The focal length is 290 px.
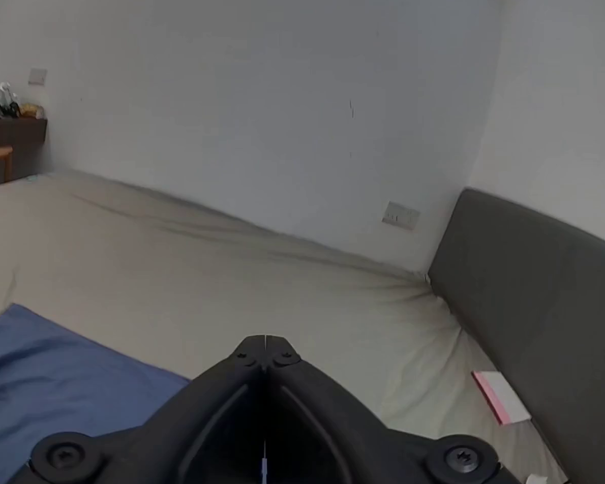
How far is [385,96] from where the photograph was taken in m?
1.158

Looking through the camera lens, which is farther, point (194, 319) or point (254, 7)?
point (254, 7)

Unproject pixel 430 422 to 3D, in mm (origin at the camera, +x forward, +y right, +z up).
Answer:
(524, 290, -396)

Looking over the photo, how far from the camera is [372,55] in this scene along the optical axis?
1.093m

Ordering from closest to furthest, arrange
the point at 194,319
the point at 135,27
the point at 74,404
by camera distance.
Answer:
1. the point at 74,404
2. the point at 194,319
3. the point at 135,27

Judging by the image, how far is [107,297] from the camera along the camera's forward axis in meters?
0.550

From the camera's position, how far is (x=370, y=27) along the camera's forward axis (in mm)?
1047

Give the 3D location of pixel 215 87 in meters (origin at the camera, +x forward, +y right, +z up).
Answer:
(1.119, -0.377, 0.689)

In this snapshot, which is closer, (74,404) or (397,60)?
(74,404)

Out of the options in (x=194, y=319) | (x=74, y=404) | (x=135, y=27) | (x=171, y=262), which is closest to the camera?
(x=74, y=404)

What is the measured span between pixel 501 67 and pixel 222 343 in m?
1.674

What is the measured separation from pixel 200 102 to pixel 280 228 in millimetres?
697

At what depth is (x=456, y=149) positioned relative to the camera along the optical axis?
1235mm

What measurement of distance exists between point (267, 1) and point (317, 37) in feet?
0.962

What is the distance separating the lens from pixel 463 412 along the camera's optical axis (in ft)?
1.867

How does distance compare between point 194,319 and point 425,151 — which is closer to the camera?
point 194,319

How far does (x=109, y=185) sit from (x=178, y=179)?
1.162ft

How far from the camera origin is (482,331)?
2.974 ft

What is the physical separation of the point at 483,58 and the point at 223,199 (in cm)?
149.8

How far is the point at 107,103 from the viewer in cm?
110.5

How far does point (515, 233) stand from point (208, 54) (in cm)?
145.4

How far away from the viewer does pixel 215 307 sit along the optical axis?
68.3 centimetres

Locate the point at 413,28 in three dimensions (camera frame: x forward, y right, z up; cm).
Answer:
(104.6, 55.6, 97.4)
